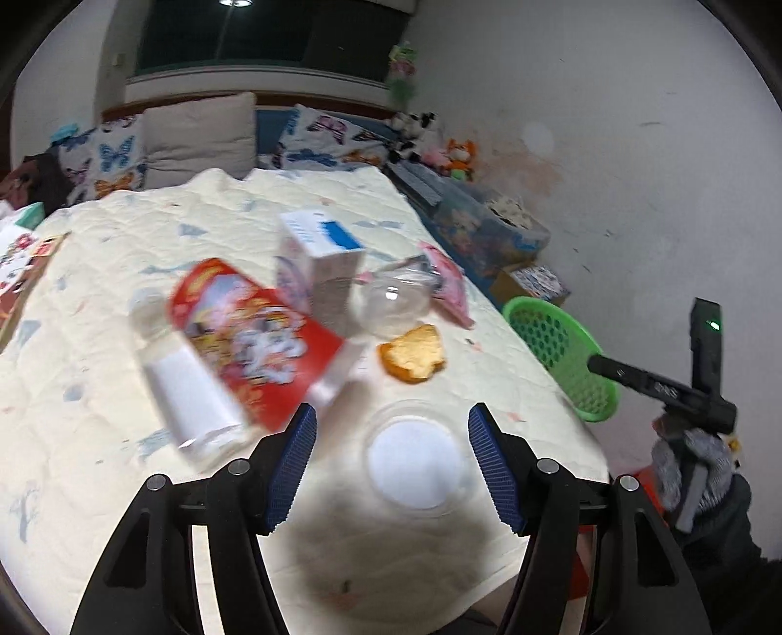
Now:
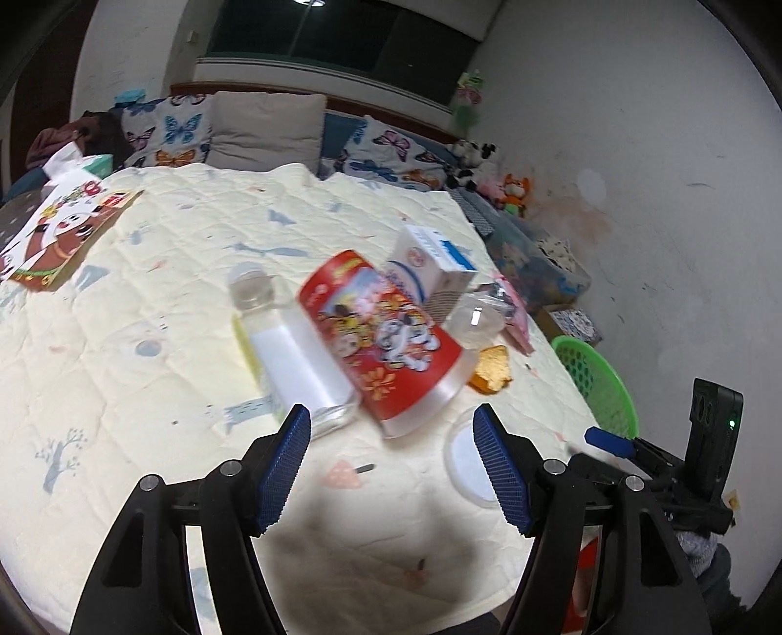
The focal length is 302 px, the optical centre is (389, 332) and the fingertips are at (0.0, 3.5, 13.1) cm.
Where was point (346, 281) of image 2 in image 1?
[201, 295]
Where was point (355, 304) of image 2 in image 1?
[211, 319]
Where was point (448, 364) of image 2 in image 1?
[320, 366]
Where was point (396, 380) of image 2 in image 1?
[264, 395]
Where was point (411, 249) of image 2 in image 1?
[285, 240]
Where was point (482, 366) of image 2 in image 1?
[407, 351]
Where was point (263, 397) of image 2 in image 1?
[167, 426]
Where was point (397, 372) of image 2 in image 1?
[262, 387]
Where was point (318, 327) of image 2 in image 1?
[195, 347]
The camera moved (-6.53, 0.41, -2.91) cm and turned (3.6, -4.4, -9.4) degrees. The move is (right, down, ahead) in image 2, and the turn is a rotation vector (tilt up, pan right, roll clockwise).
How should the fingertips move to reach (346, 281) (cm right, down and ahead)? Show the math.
Match in image 1: (201, 295)
Lens distortion: too large to triangulate
Depth by eye: about 18.4 cm
Right of the camera = (x - centre x) * depth / focal length = (346 - 389) * 18.4 / 302 = -2.6 cm
Down from the camera = (y - centre y) * depth / focal length = (281 - 332) * 18.4 / 302 = -3.1 cm
From the fingertips = (right, down, depth) - fingertips = (-2.6, -3.1, 18.4) - (0.0, 3.5, 13.1) = (-2.6, -6.6, 5.3) cm
Is that point where the fingertips would close? no
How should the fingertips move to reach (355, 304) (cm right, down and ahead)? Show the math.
Match in image 1: (211, 319)
Lens distortion: too large to triangulate
Depth by eye: about 18.1 cm
Right of the camera = (x - centre x) * depth / focal length = (355 - 389) * 18.1 / 302 = -2.0 cm
Down from the camera = (y - centre y) * depth / focal length = (304 - 332) * 18.1 / 302 = -1.7 cm
From the fingertips = (right, down, depth) - fingertips = (-2.0, -1.7, 18.1) - (0.0, 3.5, 13.1) = (-2.0, -5.2, 5.0) cm
Is that point where the fingertips would close? no
